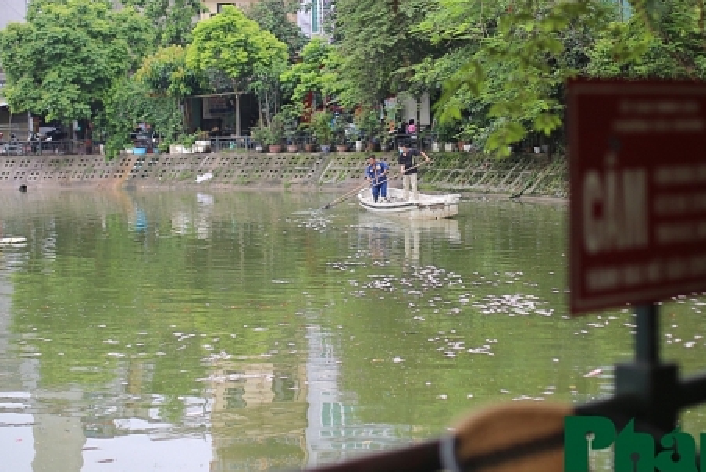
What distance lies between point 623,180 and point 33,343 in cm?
1039

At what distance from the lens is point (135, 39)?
44552mm

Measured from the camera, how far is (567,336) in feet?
39.2

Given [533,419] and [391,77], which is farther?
[391,77]

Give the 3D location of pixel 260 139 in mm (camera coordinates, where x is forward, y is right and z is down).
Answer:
(41703, -3271, -3386)

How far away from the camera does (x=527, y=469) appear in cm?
285

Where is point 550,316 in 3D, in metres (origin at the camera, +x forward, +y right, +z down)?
(13.21, 2.21, 0.90)

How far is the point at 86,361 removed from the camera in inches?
454

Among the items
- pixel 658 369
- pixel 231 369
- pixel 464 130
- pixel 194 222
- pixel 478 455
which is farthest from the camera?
pixel 464 130

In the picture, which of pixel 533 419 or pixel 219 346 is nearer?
pixel 533 419

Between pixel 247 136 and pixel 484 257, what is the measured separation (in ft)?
83.3

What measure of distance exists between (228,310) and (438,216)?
1146 cm

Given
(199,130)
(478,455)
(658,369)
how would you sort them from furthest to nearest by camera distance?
(199,130), (658,369), (478,455)

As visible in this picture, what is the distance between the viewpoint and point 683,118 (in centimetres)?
327

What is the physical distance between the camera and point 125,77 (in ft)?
144

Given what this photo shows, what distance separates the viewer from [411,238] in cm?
2183

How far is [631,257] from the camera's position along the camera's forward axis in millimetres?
3053

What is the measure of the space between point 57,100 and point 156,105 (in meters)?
3.58

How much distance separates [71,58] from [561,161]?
19.2m

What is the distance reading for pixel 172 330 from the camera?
13074 mm

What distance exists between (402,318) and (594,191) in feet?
34.7

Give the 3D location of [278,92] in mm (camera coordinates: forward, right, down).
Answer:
(42934, -2695, -5194)
